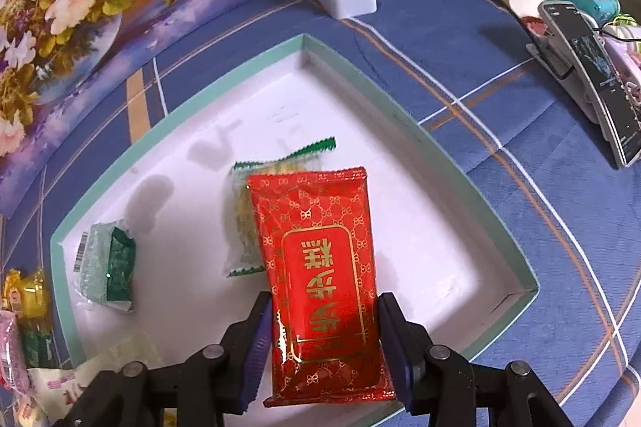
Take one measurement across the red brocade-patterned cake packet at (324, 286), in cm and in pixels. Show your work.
True span: about 4.5 cm
Opposite edges: (271, 291), (375, 283)
Apparent span = sqrt((375 - 271)^2 + (291 - 283)^2) = 104 px
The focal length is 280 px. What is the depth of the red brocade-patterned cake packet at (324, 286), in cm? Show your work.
Depth = focal length * true span / apparent span = 280 * 4.5 / 104 = 12.1 cm
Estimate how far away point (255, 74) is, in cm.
18.8
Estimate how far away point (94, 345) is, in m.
0.16
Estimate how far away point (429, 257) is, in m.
0.15
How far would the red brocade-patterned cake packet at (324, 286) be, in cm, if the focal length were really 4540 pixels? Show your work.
Depth = focal length * true span / apparent span = 4540 * 4.5 / 104 = 196.4 cm
